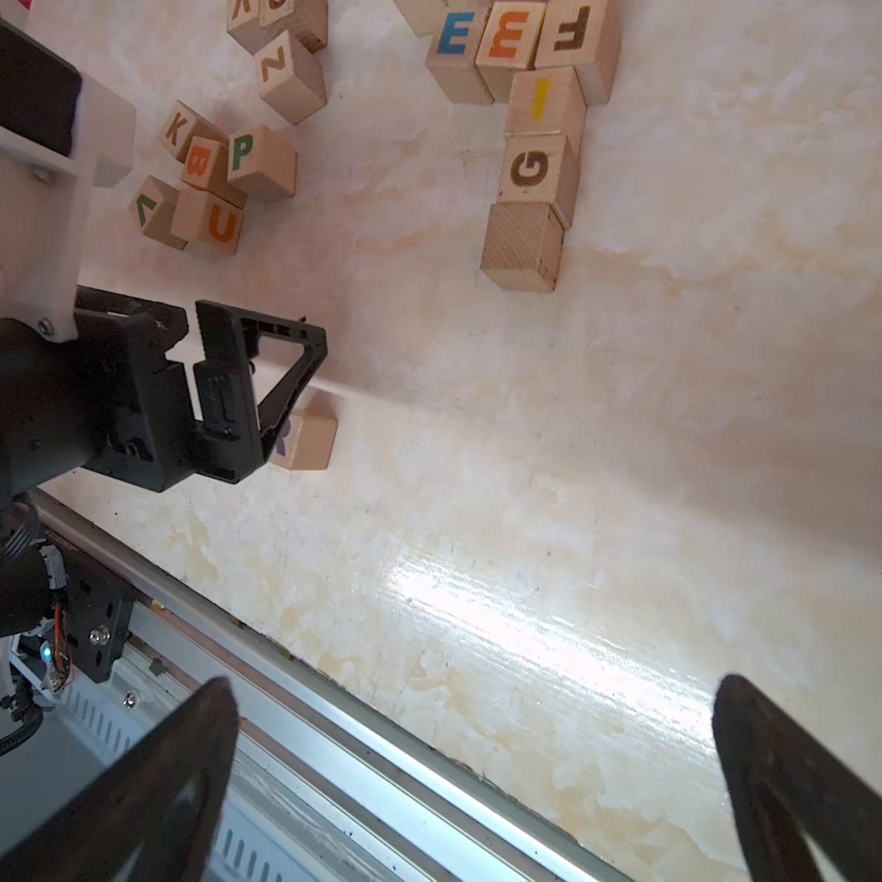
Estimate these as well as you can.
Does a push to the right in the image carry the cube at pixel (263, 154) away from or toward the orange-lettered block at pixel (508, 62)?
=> toward
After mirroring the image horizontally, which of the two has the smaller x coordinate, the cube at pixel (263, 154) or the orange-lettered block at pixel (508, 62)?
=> the orange-lettered block
